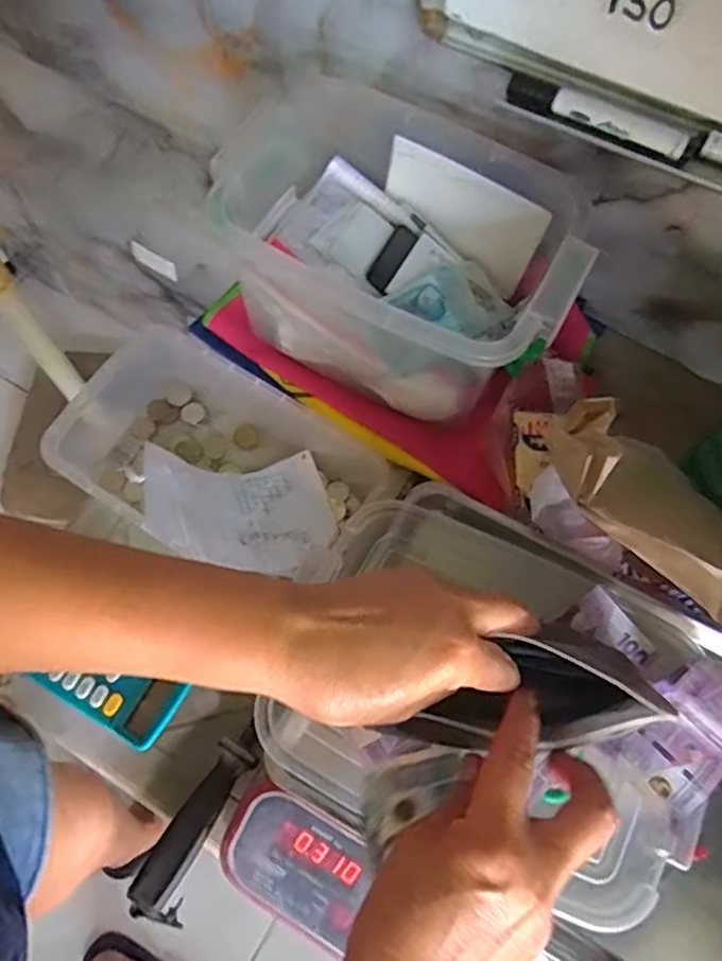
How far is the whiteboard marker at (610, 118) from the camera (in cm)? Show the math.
Edge pixels: (507, 84), (687, 149)
True size parallel to the image plane ≈ 13.6 cm
Size in the image = √((687 − 507)² + (149 − 84)²) = 191 px
Focal length ≈ 670 px
Distance = focal length × true size / size in the image = 670 × 13.6 / 191 = 47.7 cm
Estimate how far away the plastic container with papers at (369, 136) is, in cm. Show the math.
Edge pixels: (213, 157), (559, 330)
True size parallel to the image plane ≈ 33.6 cm
Size in the image = √((559 − 213)² + (330 − 157)²) = 387 px
Distance = focal length × true size / size in the image = 670 × 33.6 / 387 = 58.2 cm
